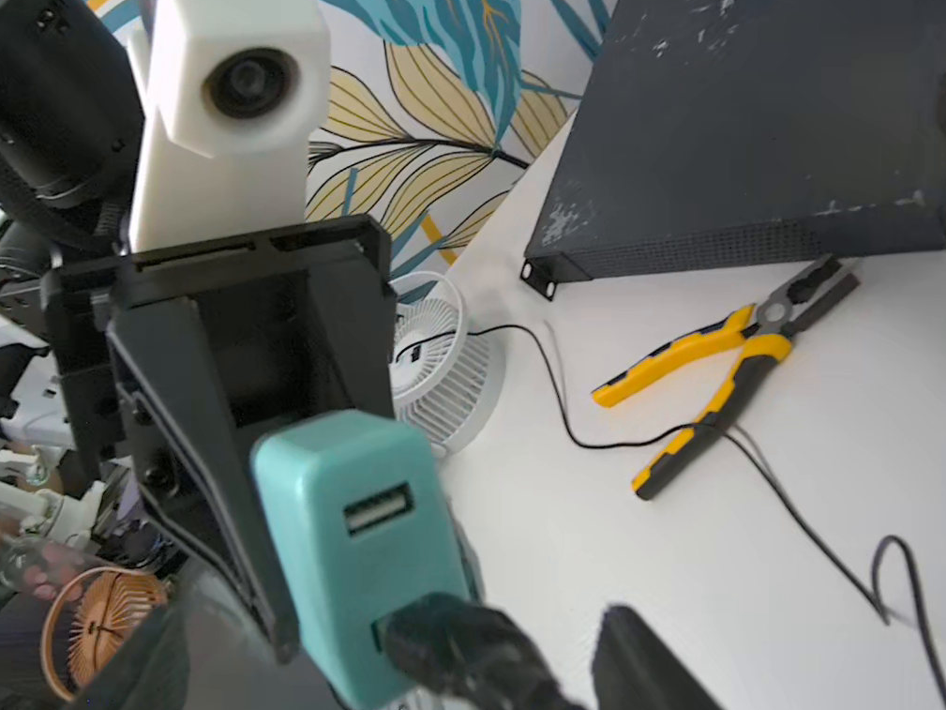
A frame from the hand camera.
Would pushing the teal adapter located at (348,475) to the right, as seen from the camera, move it toward the pliers located at (760,326)?
Yes
Trading the positions of the teal adapter located at (348,475) and the pliers located at (760,326), which of them, the teal adapter located at (348,475) or the pliers located at (760,326), moves to the left?
The pliers
